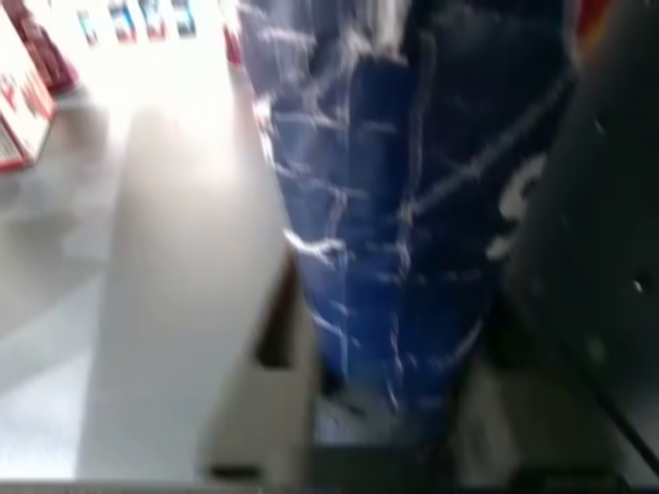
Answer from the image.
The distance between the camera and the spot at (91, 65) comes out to 0.469 m.
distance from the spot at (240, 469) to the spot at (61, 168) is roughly 0.336 m
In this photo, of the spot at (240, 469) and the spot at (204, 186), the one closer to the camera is the spot at (240, 469).
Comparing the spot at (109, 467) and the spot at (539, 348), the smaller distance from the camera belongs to the spot at (539, 348).
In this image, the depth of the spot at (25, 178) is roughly 0.327 m.
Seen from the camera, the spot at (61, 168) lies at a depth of 0.334 m.
